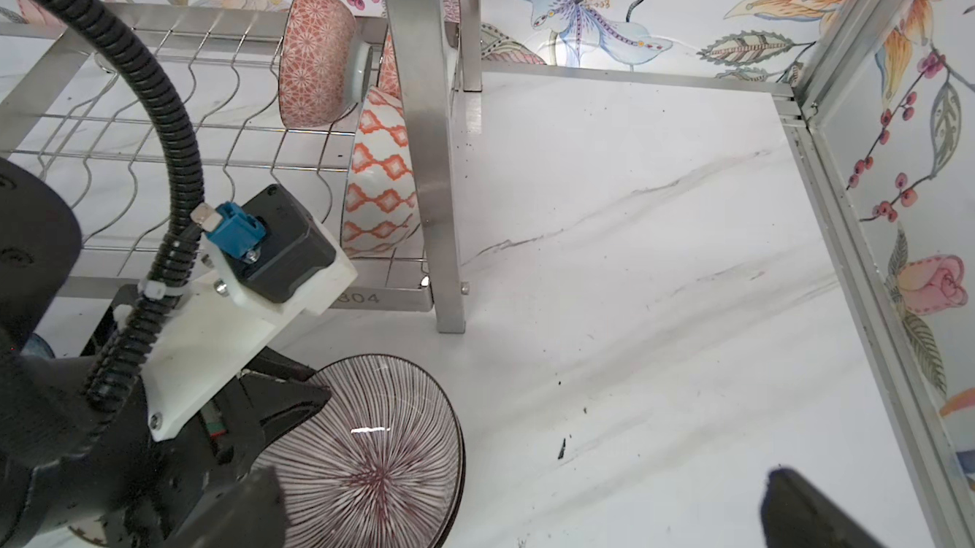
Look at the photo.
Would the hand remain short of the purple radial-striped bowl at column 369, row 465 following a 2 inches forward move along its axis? yep
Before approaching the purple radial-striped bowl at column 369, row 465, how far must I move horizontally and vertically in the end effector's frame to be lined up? left by 3.5 inches / down by 6.8 inches
